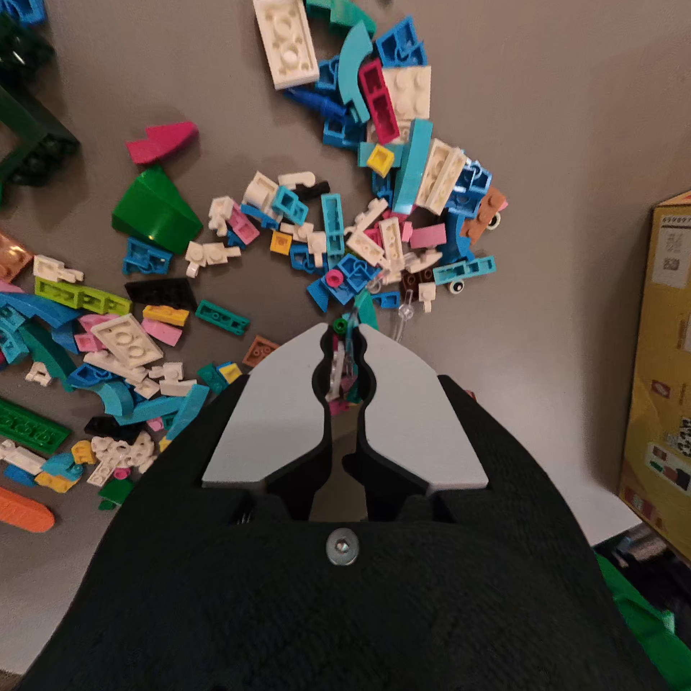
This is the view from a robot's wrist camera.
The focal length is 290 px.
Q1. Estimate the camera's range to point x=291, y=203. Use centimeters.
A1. 11.4 cm from the camera.

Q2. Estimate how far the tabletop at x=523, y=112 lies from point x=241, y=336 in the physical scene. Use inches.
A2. The distance is about 6.4 in.

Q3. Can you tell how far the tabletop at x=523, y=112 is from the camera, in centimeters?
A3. It's about 12.5 cm away.

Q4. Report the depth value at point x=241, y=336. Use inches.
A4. Point x=241, y=336 sits about 5.7 in away.

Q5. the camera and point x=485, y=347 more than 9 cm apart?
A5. yes

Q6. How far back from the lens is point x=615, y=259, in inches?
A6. That's 6.4 in.

